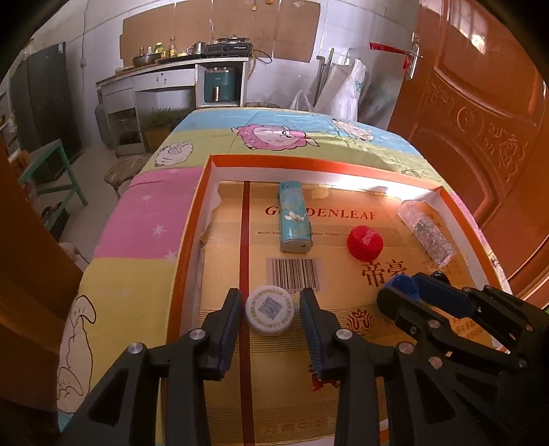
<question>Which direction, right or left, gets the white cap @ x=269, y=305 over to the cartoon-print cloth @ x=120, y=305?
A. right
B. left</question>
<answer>B</answer>
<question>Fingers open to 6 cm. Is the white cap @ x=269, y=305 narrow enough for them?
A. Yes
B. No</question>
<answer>A</answer>
